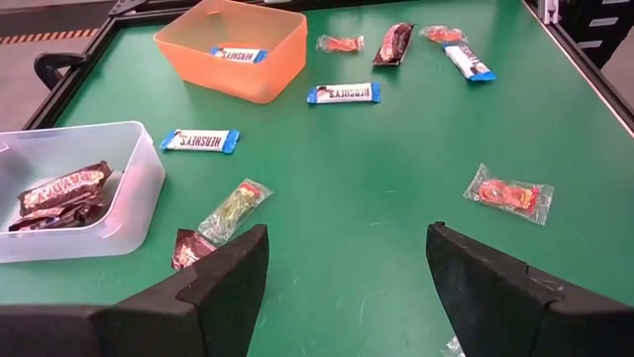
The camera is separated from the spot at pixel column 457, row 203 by 31.2 cm.
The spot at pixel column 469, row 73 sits 41.5 cm from the camera.
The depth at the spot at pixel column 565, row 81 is 40.3 cm.
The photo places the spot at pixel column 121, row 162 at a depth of 36.5 cm.
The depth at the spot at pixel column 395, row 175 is 33.9 cm.
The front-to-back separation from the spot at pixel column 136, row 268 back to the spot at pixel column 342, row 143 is 7.0 cm.
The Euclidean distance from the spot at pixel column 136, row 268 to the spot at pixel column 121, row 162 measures 13.3 cm.
